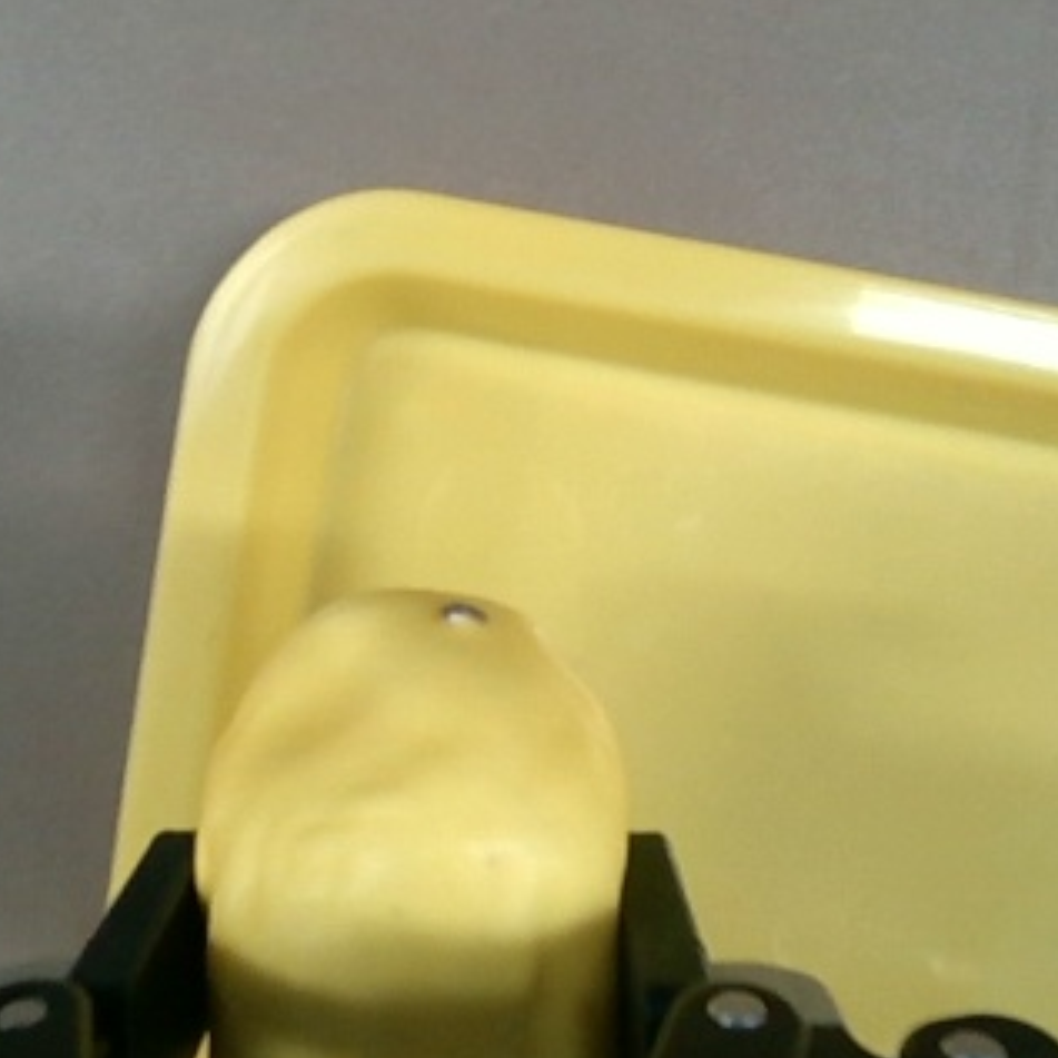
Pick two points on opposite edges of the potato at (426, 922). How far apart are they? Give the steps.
Real size ≈ 4.4 cm
Opposite edges: (208, 922), (615, 922)
Size in the image = 615 - 208 = 407 px
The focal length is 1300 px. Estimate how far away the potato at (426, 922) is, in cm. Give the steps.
Distance = focal length × real size / size in the image = 1300 × 4.4 / 407 = 14.1 cm
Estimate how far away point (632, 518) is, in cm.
25.8
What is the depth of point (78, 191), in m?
0.261
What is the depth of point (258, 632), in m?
0.257
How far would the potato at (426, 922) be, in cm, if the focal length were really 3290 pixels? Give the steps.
Distance = focal length × real size / size in the image = 3290 × 4.4 / 407 = 35.6 cm
